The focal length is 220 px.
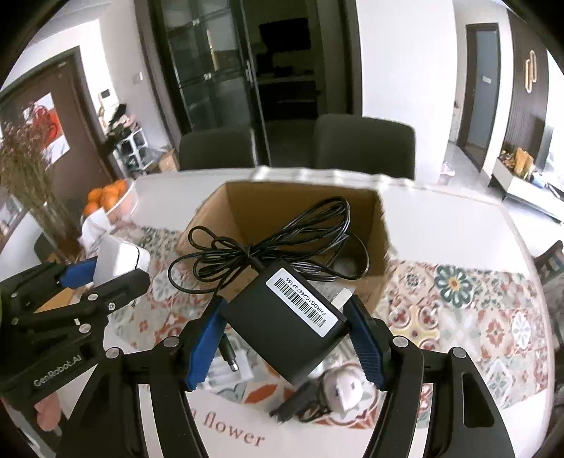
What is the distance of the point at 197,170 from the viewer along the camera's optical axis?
72.8 centimetres

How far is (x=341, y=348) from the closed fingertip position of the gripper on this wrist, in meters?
0.205

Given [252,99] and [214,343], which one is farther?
[252,99]

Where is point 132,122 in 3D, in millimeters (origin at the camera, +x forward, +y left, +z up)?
(1431, 1443, 1134)

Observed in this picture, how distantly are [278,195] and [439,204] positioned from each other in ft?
1.426

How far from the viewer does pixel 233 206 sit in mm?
356

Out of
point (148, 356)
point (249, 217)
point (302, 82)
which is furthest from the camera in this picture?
point (302, 82)

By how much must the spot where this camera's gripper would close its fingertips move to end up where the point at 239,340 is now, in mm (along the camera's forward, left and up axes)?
(177, 72, -114)

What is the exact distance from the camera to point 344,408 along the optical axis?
20.0cm

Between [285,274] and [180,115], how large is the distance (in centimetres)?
200.0

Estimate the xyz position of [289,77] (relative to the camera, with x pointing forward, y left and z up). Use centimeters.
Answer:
(248.3, -6.9, 239.7)

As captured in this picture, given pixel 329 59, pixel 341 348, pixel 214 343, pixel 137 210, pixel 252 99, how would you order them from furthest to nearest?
1. pixel 252 99
2. pixel 329 59
3. pixel 137 210
4. pixel 341 348
5. pixel 214 343

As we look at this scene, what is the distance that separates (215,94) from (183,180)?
1149 millimetres

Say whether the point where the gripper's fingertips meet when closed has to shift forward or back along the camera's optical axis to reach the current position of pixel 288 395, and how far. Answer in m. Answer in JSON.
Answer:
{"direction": "forward", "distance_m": 0.112}

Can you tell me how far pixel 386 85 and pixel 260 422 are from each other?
1491 millimetres

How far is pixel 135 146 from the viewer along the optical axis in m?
1.504

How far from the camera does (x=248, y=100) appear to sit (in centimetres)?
132.3

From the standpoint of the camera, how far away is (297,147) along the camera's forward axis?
2.389 metres

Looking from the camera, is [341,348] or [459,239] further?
[459,239]

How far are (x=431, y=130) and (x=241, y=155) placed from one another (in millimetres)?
1208

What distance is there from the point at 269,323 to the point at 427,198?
0.560 m

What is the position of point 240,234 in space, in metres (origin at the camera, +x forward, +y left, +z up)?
(0.399, 0.084, 0.015)

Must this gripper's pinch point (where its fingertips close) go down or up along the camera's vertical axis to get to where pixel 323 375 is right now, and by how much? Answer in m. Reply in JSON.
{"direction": "down", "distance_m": 0.136}

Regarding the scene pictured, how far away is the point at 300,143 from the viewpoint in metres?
2.459

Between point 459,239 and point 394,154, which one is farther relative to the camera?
point 394,154

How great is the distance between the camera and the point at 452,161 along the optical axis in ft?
6.700

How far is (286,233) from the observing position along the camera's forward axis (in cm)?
12.7
